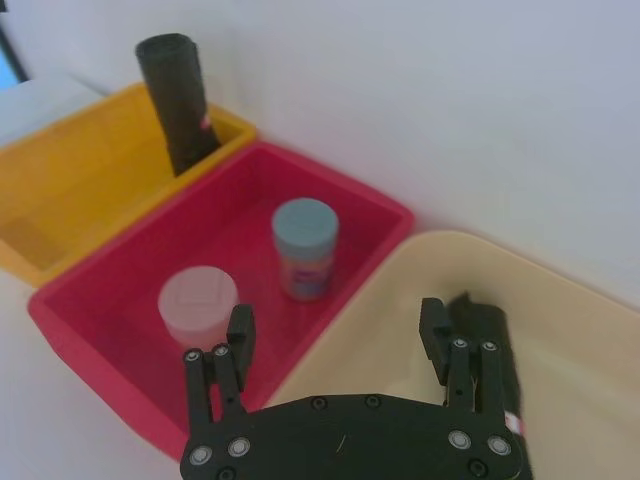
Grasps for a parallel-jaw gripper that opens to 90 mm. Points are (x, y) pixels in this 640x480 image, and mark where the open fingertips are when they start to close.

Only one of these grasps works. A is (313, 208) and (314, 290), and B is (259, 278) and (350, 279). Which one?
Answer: A

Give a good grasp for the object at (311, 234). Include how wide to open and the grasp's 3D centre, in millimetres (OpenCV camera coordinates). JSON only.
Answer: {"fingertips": [[262, 247], [349, 245]], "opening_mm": 71, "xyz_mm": [-13, 5, 318]}

